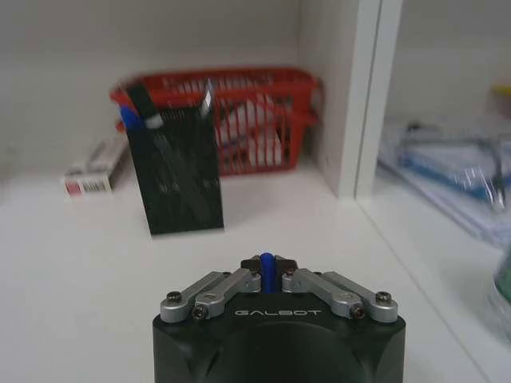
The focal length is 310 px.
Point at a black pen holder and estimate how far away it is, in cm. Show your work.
Pixel: (175, 168)
Edge pixels: (136, 176), (218, 165)
Apparent size = √((218 - 136)² + (176 - 165)²) = 83 px
Actual size ≈ 7.1 cm
Distance from the camera = focal length × actual size / apparent size = 310 × 7.1 / 83 = 26.5 cm
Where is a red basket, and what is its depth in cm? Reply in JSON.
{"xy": [263, 120], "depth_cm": 36.7}
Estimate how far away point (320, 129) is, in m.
0.403
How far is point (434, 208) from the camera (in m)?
0.327
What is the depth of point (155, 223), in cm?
29.5
